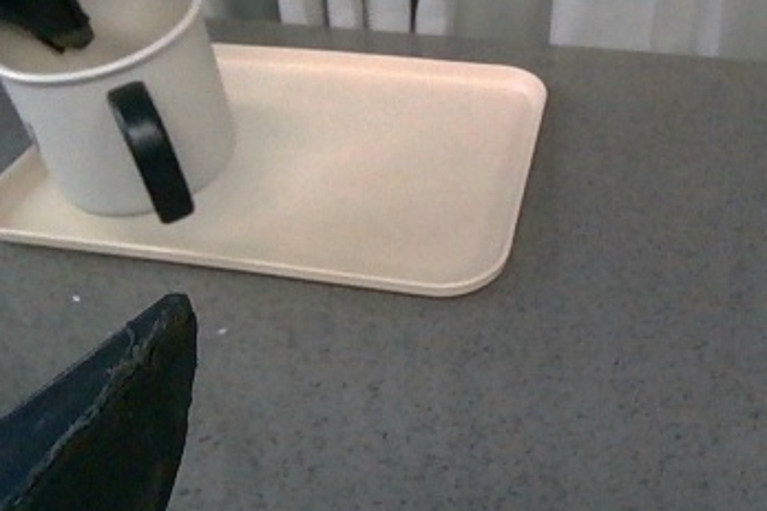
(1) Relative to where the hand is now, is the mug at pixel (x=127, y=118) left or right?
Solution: left
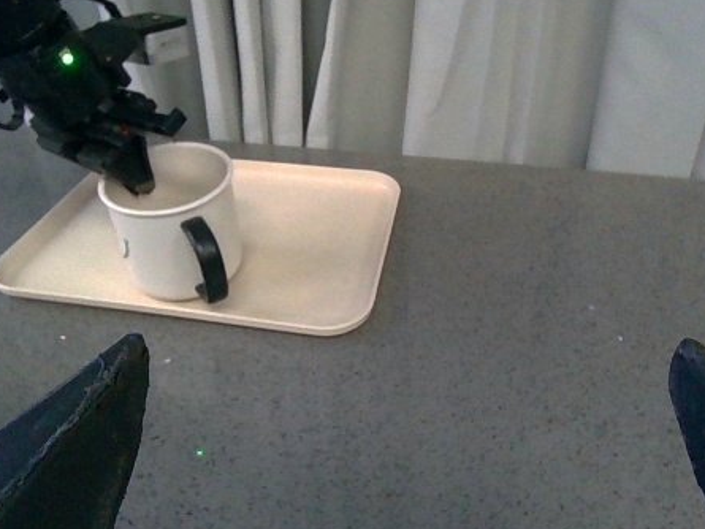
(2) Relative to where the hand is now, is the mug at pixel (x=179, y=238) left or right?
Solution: left
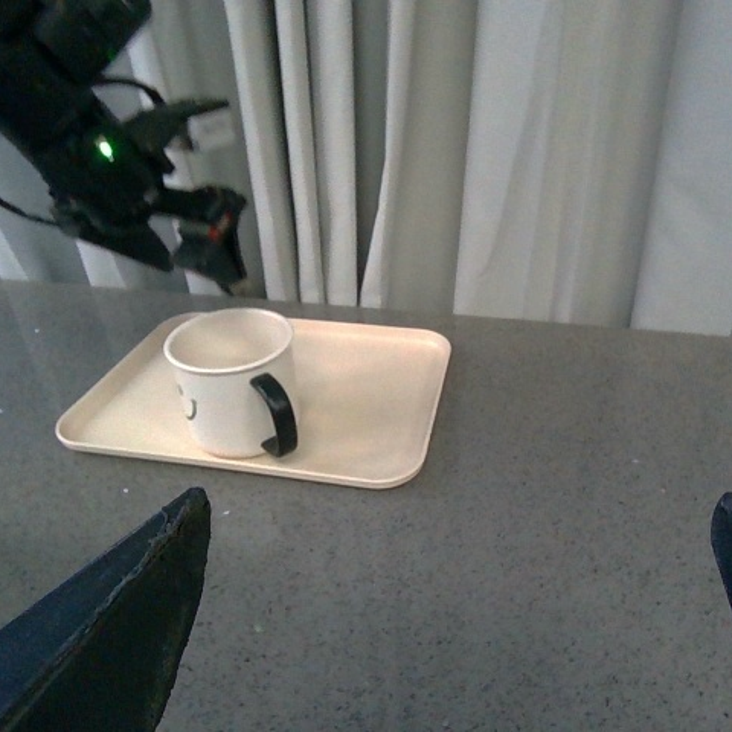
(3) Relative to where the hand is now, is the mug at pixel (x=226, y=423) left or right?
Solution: left
